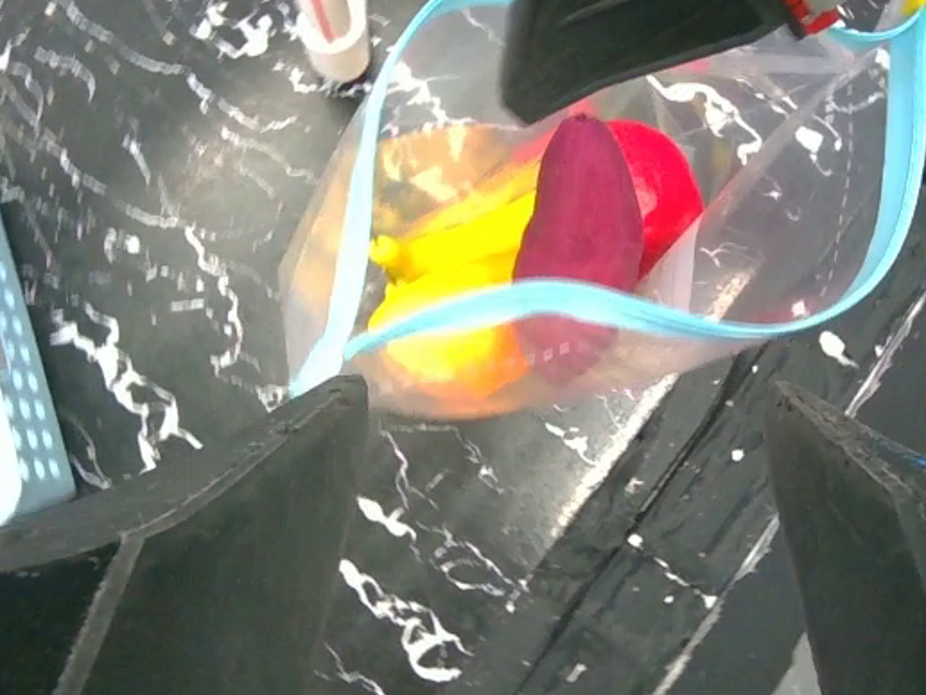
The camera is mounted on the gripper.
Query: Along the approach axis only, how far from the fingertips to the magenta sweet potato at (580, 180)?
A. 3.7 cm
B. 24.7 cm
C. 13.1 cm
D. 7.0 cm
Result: C
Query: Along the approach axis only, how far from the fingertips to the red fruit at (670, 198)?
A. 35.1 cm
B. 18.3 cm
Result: B
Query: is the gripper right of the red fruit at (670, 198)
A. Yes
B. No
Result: B
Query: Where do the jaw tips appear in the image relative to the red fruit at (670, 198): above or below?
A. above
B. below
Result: B
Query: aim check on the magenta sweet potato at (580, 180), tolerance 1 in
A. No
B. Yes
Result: A
